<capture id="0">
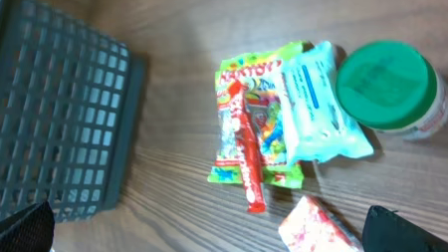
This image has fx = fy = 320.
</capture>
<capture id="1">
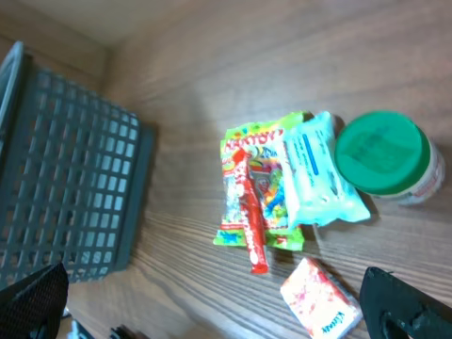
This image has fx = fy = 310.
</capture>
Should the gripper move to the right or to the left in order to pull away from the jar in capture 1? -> left
